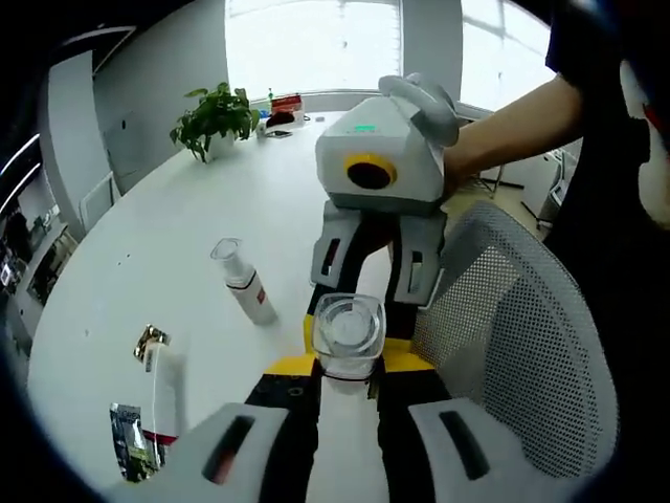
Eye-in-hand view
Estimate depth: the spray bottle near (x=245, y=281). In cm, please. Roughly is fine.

20cm.

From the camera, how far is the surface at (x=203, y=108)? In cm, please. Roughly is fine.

59cm.

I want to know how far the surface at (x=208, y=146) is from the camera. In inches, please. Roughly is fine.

28in.

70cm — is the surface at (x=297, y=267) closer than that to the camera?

Yes.

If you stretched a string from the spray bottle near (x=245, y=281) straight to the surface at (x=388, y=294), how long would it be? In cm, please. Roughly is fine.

14cm.

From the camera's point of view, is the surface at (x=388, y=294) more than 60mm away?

Yes.

